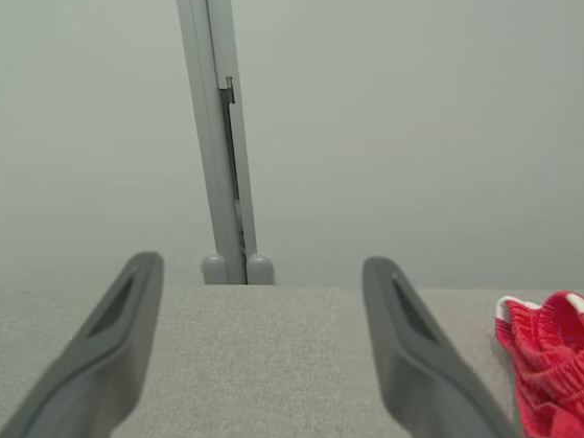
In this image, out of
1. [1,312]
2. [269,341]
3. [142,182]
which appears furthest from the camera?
[142,182]

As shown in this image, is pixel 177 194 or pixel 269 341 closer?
pixel 269 341

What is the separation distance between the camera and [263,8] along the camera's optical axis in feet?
2.031

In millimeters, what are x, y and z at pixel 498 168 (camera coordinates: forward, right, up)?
(649, 256, 62)

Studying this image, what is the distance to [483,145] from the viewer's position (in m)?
0.640

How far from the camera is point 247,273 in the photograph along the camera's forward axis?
788 millimetres

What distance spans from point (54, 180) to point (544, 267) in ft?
2.322

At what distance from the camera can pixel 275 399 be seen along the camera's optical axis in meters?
0.298

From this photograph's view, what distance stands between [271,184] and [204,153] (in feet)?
0.335

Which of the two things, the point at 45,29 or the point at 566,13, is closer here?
the point at 566,13

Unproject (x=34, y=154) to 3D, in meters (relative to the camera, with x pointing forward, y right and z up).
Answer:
(0.746, -0.382, 0.096)

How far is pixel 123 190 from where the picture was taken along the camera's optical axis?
2.453 ft

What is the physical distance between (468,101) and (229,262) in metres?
0.398

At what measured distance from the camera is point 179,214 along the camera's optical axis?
2.462 feet

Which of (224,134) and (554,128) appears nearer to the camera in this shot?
(554,128)

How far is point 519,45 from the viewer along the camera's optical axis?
0.589m

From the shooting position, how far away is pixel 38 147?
74.1 centimetres

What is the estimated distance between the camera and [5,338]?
38.4 centimetres

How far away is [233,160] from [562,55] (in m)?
0.418

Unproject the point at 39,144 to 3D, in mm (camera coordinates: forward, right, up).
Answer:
(739, -372, 109)

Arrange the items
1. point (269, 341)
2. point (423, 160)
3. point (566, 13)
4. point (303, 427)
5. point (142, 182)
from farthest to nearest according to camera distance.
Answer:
1. point (142, 182)
2. point (423, 160)
3. point (566, 13)
4. point (269, 341)
5. point (303, 427)

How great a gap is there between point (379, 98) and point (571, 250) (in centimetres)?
31.9

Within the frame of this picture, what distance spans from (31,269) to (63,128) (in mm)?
267
